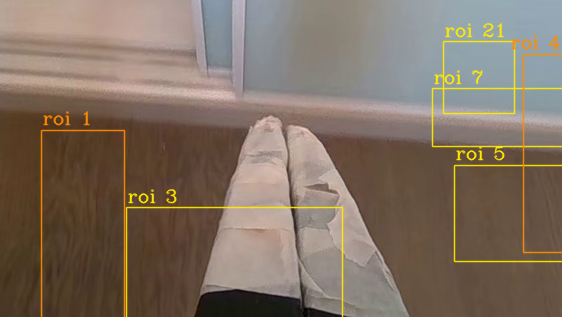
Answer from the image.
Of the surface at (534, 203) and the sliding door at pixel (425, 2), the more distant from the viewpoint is the surface at (534, 203).
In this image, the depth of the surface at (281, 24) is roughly 61.9cm.
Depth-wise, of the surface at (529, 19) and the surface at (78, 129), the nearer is the surface at (529, 19).
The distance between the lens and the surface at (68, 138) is 78.1cm.
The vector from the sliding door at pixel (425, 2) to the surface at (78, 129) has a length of 58.1cm.
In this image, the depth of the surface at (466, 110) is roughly 78.9cm.
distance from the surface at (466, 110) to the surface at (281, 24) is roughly 35.8cm
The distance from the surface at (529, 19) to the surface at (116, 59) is 60.7cm.
